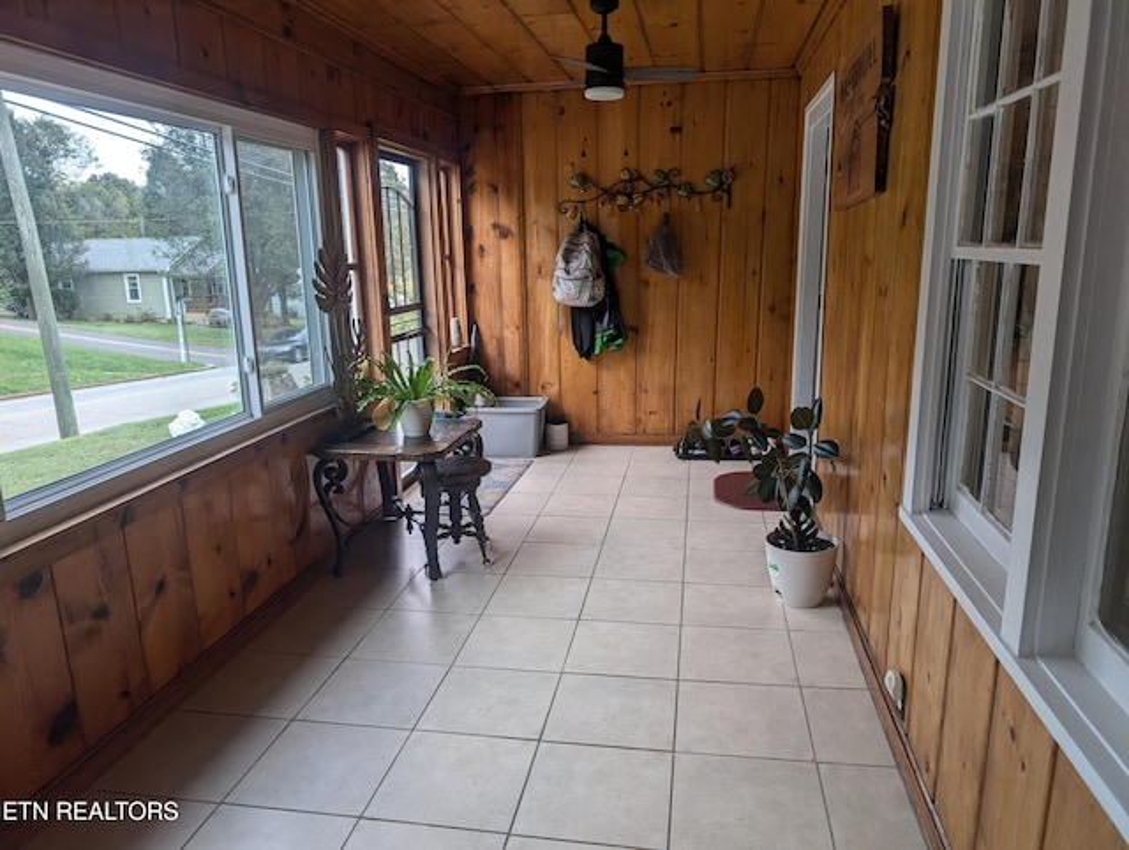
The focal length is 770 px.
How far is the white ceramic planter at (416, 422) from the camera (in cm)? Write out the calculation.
Edge pixels: (416, 401), (416, 439)
Actual size ≈ 16.1 cm
Apparent size = 439 - 401 = 38 px
Depth = focal length · actual size / apparent size = 770 · 16.1 / 38 = 326.2 cm
